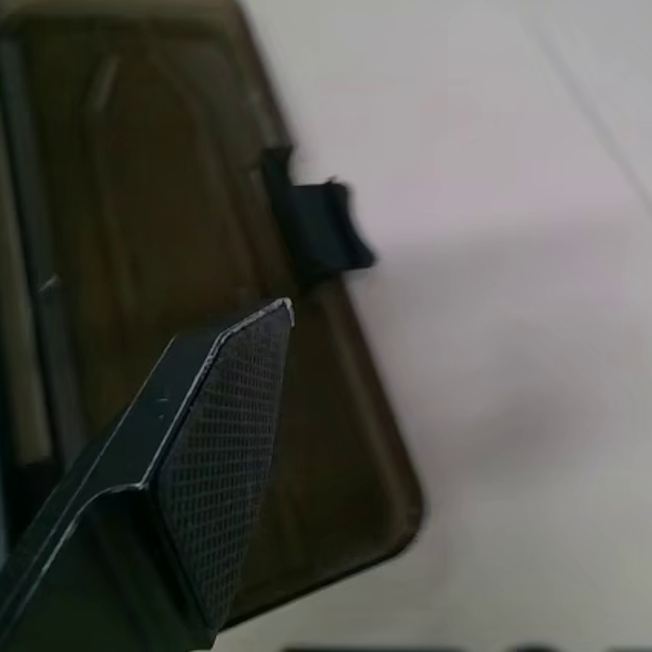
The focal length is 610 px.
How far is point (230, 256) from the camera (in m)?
0.181
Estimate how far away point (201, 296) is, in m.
0.172
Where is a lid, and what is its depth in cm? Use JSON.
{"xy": [144, 118], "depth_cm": 19.6}
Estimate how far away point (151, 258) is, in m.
0.172
